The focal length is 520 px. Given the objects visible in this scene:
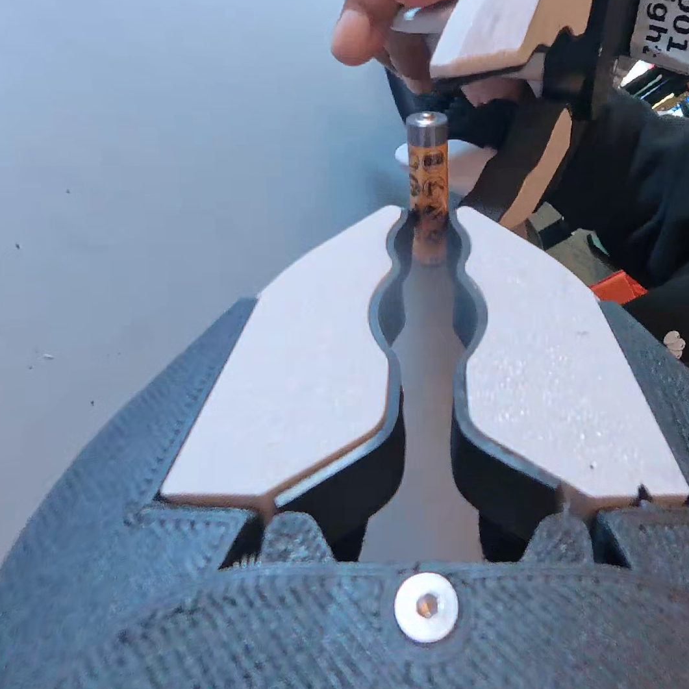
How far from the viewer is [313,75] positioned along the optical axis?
10.94 inches

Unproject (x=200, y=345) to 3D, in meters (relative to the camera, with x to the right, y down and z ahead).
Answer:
(-0.022, -0.001, 0.091)

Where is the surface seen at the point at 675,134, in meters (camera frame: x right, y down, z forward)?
(0.284, -0.181, 0.383)

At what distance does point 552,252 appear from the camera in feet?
5.162

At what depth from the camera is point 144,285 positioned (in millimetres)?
180

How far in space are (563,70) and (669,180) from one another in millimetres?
283

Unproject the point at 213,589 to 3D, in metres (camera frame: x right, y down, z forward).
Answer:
(-0.012, 0.023, 0.059)

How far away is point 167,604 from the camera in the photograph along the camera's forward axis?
0.059 m

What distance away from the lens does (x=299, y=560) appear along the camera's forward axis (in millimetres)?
63

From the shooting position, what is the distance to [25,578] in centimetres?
6.7

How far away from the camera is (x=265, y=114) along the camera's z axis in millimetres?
243

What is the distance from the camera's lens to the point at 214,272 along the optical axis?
19.7 cm

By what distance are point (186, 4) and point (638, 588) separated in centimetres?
28.0

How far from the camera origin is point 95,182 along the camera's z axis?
18.1cm
